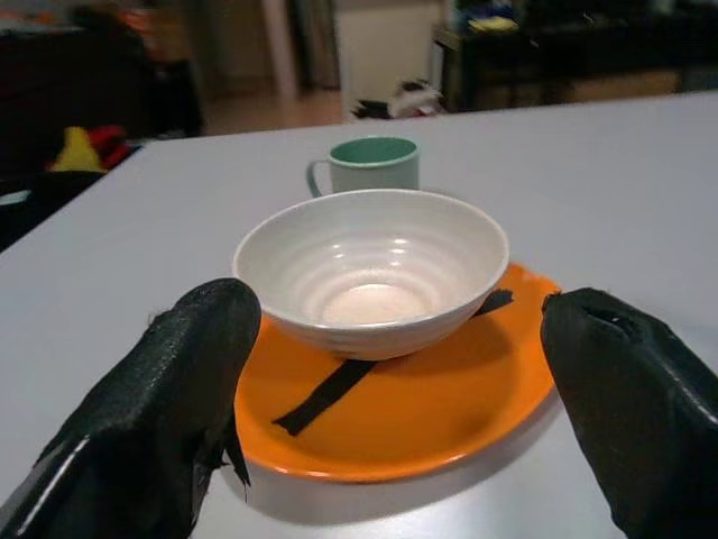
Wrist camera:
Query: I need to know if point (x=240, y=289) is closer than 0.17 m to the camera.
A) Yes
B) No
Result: A
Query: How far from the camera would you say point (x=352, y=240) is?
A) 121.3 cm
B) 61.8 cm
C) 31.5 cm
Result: C
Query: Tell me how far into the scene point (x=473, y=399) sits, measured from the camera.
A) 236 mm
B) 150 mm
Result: A
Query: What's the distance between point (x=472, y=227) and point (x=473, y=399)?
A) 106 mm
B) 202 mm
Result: A
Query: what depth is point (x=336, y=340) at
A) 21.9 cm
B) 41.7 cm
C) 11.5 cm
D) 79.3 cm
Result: A
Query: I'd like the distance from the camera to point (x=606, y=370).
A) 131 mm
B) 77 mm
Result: B
